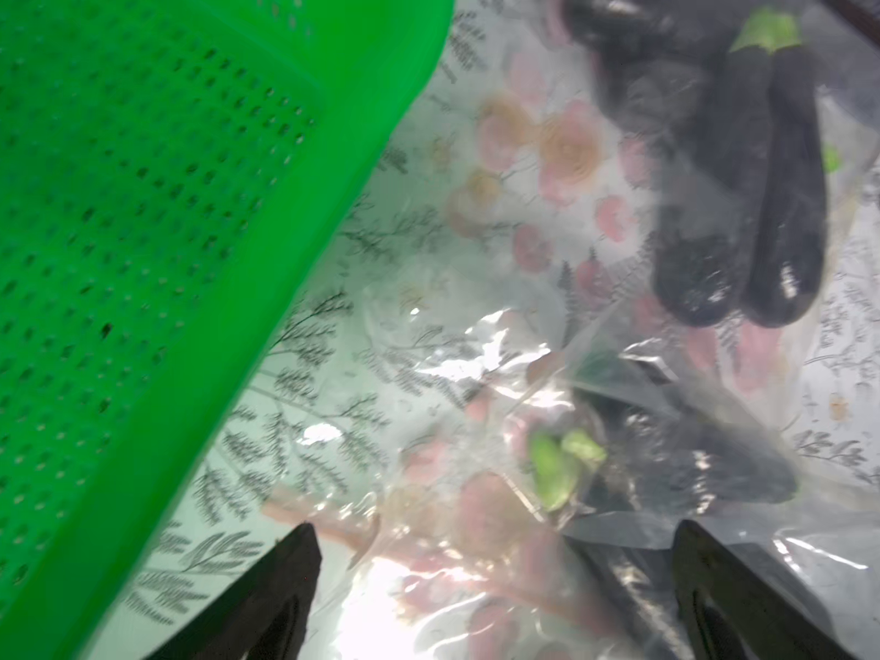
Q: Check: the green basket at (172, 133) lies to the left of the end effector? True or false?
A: True.
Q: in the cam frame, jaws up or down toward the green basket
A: Up.
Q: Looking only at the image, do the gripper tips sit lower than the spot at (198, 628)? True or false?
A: False.
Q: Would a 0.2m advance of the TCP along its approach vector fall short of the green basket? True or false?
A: False.
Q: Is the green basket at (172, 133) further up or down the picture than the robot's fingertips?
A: Up.
